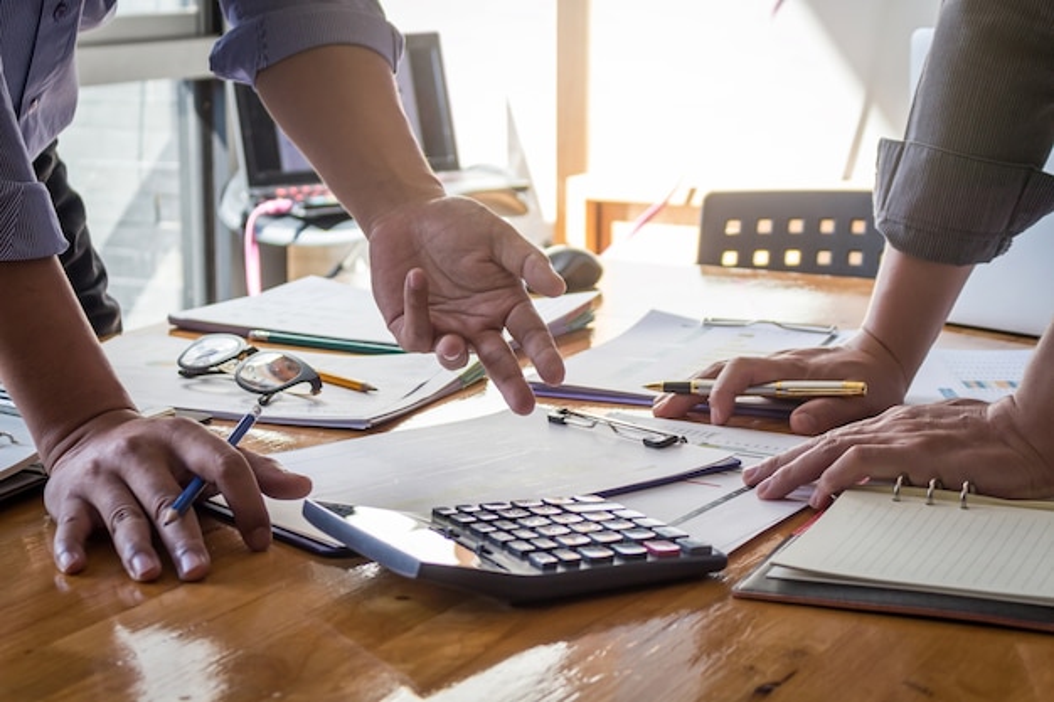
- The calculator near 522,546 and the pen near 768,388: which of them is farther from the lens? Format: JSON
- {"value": "pen"}
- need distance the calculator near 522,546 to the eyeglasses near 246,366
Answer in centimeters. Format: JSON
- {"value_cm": 37.6}
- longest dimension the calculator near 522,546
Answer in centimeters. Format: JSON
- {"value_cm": 19.1}
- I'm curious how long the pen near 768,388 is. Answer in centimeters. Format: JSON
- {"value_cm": 12.7}
